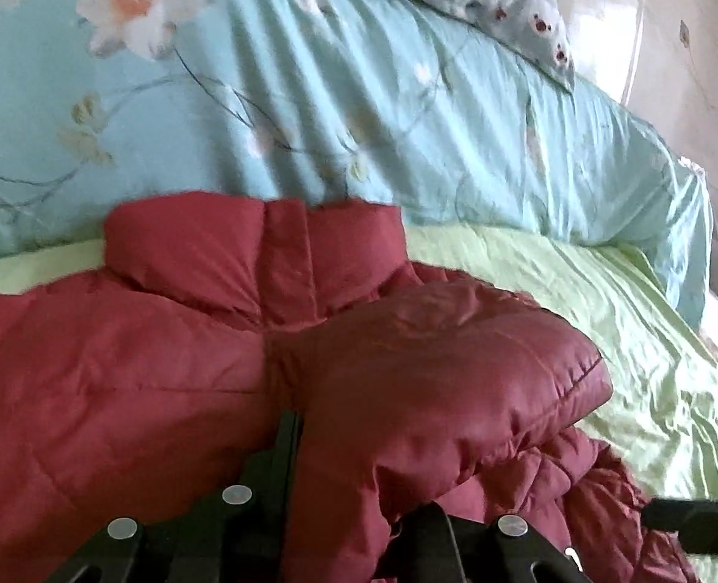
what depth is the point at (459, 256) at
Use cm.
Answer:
35.5 cm
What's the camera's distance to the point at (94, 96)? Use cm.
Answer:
19.8 cm
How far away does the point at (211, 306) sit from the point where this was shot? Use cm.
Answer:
21.9 cm
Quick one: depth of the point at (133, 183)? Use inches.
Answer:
9.6 in
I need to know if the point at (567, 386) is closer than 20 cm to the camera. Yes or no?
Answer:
yes
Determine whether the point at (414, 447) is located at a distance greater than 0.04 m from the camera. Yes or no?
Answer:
yes
